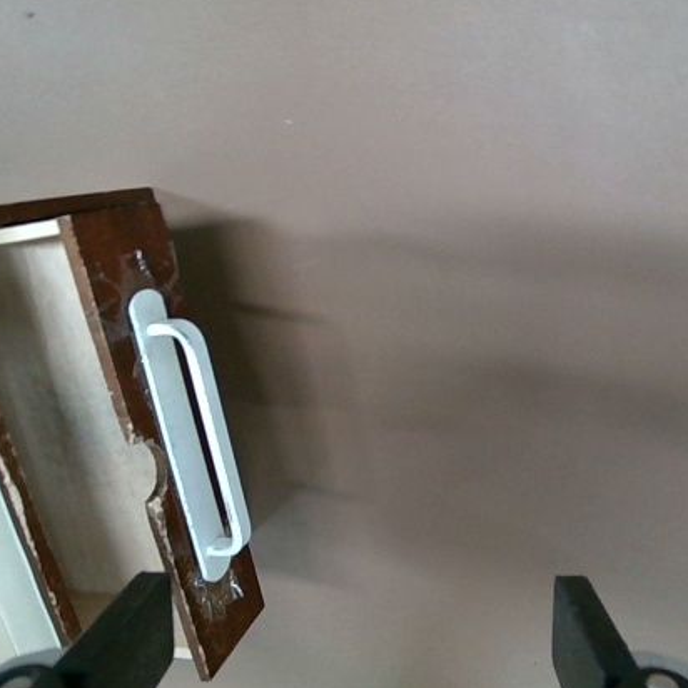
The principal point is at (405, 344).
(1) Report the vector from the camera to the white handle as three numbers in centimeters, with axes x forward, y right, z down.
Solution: 40.9, -15.9, -0.9
